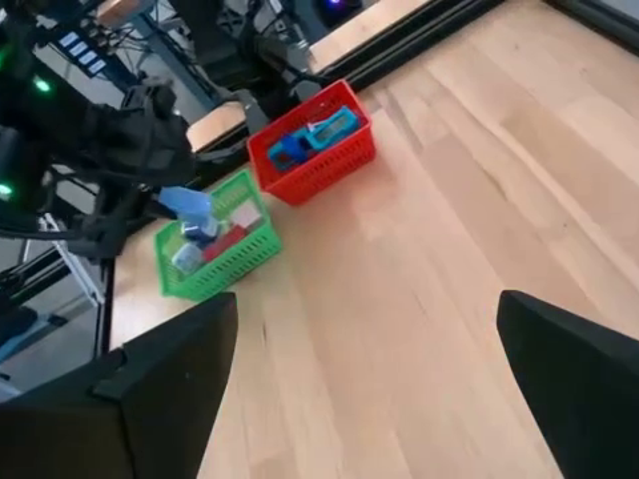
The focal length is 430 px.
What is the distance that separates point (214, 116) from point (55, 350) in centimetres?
182.3

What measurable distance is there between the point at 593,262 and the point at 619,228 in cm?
3.9

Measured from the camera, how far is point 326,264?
0.48m

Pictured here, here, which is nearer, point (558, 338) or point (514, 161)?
point (558, 338)

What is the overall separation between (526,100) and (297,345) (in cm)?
36.4

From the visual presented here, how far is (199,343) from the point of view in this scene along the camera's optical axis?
3.29 inches

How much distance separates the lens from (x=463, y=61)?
54.8cm

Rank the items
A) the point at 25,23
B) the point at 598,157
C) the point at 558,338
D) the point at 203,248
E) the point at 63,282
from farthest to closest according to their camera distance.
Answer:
1. the point at 63,282
2. the point at 203,248
3. the point at 598,157
4. the point at 25,23
5. the point at 558,338

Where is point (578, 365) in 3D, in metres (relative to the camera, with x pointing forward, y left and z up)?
(0.076, -0.047, -0.023)

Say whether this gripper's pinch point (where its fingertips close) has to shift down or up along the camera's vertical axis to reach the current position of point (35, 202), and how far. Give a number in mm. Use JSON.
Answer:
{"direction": "up", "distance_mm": 44}

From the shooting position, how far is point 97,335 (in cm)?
60.2

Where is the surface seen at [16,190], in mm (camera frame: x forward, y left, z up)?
(298, 206, 33)

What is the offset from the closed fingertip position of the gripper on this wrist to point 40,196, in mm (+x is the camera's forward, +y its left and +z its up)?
(207, 215, 49)

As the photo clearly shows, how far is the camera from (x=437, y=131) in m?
0.51

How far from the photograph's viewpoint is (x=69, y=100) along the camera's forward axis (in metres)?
0.34

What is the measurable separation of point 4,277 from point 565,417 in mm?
906

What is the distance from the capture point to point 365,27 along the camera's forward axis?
0.69m

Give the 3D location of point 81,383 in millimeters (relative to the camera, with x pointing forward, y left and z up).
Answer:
(63, 34, -21)

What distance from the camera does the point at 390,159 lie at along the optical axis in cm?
51.9

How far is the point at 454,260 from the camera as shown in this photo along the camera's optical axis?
411 mm

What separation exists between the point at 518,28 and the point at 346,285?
39.2 cm

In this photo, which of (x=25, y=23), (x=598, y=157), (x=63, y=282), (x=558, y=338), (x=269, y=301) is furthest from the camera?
(x=63, y=282)

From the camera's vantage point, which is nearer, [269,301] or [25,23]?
[25,23]

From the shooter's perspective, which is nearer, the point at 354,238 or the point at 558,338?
the point at 558,338

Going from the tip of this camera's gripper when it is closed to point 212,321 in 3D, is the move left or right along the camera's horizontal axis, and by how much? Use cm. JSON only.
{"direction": "left", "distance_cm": 3.6}

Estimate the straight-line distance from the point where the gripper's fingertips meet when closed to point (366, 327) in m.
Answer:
0.32

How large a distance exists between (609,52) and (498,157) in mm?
167
